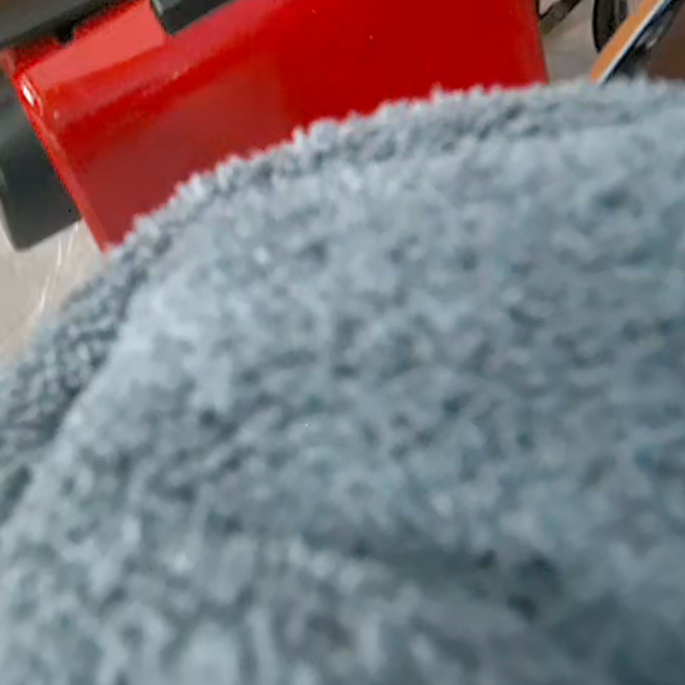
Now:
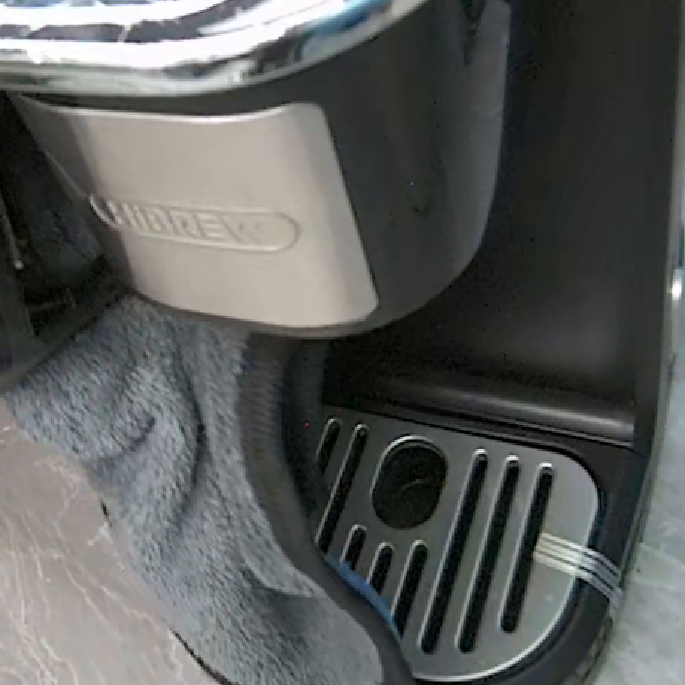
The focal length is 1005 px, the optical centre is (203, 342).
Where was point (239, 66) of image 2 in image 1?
moved
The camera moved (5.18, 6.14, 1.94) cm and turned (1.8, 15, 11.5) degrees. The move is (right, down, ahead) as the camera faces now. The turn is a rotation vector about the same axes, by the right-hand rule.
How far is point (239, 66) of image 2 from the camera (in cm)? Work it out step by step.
Match in image 1: it moved, so can't triangulate
Depth by eye ≈ 11.3 cm
